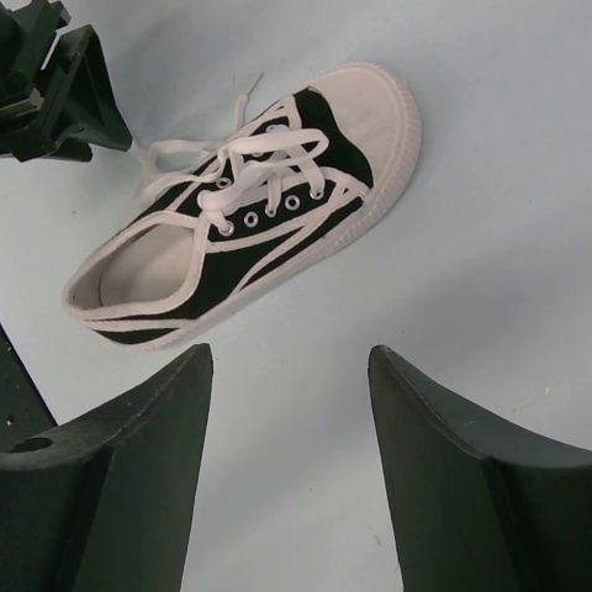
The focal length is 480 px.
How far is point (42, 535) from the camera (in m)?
0.056
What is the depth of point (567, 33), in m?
0.304
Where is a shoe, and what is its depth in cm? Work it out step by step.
Position in the image: (280, 196)
Edge pixels: (65, 304), (412, 100)
Size in the image = √((412 - 65)² + (304 - 100)²) = 403 px
Actual size ≈ 23.2 cm
Depth = focal length × actual size / size in the image = 480 × 23.2 / 403 = 27.6 cm
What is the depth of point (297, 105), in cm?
28.9
